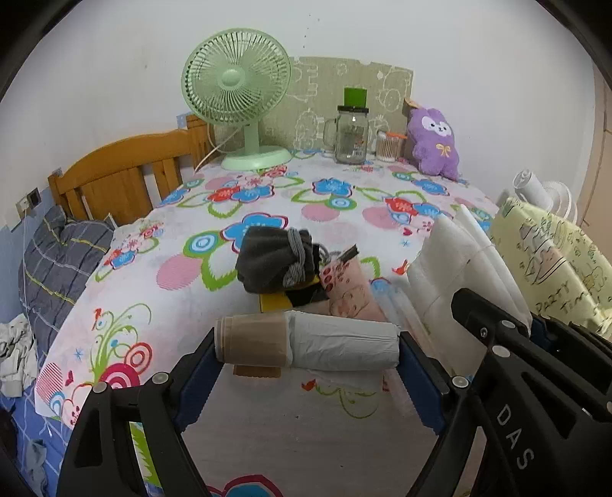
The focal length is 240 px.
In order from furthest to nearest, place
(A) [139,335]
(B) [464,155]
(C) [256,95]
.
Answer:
(B) [464,155] → (C) [256,95] → (A) [139,335]

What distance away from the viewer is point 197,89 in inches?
12.62

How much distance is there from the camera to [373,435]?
11.5cm

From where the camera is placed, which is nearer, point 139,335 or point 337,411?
point 337,411

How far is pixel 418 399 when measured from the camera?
7.3 centimetres

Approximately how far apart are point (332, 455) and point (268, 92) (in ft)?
1.675

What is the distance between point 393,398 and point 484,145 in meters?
0.824

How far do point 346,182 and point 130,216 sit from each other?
2.644 feet

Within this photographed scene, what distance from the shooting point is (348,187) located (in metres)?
0.391

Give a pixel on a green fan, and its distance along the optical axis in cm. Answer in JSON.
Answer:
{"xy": [237, 96], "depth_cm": 33.5}

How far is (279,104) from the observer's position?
52.5cm

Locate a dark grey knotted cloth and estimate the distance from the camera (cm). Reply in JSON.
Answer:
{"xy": [272, 264], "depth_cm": 15.4}

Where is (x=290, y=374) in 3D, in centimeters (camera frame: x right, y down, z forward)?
(-1.2, 7.3, 15.0)

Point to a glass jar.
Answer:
(350, 134)

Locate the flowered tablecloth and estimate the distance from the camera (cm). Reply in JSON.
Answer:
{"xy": [191, 275], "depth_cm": 22.2}

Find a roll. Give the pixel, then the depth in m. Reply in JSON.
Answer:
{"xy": [306, 344], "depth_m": 0.104}

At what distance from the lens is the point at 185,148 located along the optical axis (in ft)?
1.829

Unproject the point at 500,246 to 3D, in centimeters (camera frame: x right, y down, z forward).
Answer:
(18.7, -2.1, 17.2)

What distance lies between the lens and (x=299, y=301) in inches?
6.69

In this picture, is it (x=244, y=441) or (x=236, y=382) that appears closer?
(x=244, y=441)

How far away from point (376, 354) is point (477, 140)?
808mm

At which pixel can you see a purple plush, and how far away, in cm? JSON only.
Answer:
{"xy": [434, 143], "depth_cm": 46.0}

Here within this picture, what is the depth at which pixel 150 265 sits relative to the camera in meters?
0.235
